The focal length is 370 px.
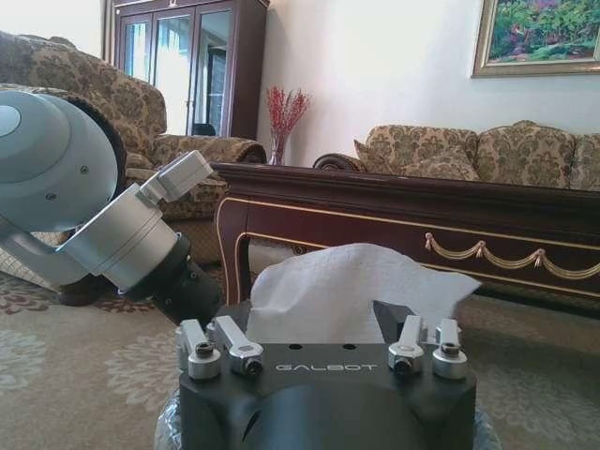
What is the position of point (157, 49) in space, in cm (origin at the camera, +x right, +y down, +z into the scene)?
(-130.1, -168.3, 344.3)

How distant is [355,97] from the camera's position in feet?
9.909

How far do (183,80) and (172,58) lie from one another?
248mm

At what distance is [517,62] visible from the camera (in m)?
2.494

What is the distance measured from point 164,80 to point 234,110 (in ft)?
2.998

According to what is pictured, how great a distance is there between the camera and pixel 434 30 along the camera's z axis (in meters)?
2.715

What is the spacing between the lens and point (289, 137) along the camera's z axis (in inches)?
130.59

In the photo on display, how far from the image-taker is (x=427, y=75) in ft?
9.065

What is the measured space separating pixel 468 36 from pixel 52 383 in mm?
3067

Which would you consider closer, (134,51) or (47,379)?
(47,379)

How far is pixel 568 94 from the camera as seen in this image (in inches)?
93.96

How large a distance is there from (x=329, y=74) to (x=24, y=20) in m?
2.581

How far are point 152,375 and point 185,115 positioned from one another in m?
2.980

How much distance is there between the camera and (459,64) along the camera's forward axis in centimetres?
265.5

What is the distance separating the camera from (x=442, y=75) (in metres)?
2.712

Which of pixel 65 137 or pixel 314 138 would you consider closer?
pixel 65 137

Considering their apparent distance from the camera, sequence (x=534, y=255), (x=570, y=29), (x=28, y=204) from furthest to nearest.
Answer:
1. (x=570, y=29)
2. (x=534, y=255)
3. (x=28, y=204)

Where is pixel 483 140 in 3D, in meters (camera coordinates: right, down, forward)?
(1.226, -0.573, 2.396)

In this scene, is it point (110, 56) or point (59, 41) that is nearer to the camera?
point (59, 41)

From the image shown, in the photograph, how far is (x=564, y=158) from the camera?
2.179 metres

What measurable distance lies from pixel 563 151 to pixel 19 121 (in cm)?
267.5

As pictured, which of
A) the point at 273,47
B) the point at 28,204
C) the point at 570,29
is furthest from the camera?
the point at 273,47

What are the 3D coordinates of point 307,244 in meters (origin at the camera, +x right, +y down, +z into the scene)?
(0.032, 0.045, 0.986)
